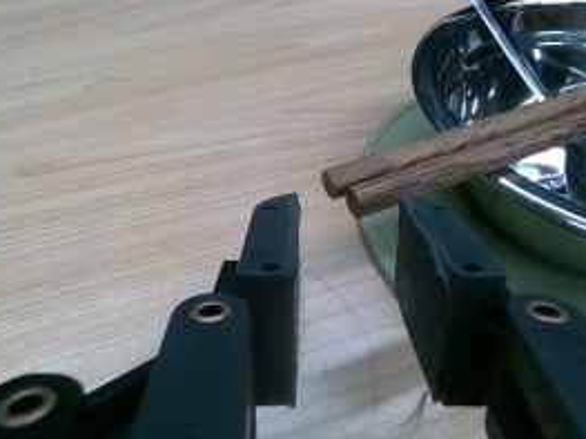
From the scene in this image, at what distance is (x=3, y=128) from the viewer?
0.720 ft

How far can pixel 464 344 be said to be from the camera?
3.02 inches

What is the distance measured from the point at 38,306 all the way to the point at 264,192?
0.284 feet

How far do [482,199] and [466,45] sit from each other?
0.060 m

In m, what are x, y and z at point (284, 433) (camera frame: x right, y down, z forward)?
(-0.002, 0.057, 0.129)

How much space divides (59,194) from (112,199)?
0.072 feet

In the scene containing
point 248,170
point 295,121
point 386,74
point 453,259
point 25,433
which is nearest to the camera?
point 25,433

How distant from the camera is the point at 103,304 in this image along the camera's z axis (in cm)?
15.7

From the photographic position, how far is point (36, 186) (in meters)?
0.194

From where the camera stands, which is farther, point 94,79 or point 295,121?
point 94,79

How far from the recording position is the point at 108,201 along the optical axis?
0.614 feet

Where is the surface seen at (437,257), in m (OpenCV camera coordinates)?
(0.024, 0.006, 0.080)

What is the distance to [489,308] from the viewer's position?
0.074 metres

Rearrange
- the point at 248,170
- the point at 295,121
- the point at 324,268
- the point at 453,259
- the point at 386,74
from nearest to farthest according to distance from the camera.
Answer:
the point at 453,259 → the point at 324,268 → the point at 248,170 → the point at 295,121 → the point at 386,74

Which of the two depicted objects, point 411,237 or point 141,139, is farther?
point 141,139

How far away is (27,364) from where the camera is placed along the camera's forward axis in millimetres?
144

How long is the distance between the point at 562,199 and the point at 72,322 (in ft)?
0.471

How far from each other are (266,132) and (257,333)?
0.146 m

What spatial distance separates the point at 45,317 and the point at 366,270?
0.104 meters

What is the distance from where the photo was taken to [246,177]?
19.5 centimetres

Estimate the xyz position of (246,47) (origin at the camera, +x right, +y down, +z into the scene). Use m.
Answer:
(-0.025, -0.094, 0.263)

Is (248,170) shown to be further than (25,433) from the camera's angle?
Yes

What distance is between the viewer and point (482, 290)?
7.3cm
